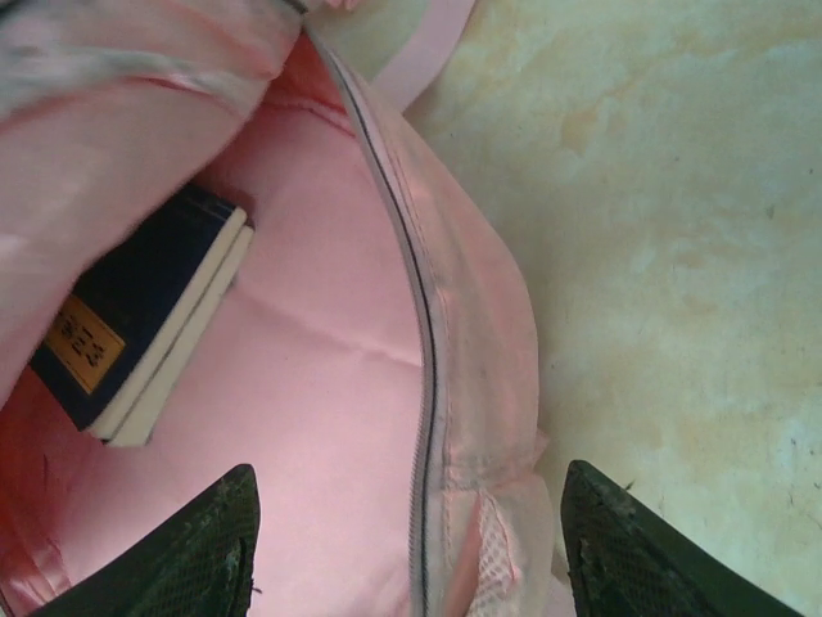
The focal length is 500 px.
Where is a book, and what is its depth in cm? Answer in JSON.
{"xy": [100, 359], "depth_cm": 25.1}
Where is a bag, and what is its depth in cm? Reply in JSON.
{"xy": [398, 296], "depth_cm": 21.6}
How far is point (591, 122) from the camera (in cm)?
21.0
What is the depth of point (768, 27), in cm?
18.6
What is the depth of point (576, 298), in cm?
20.4
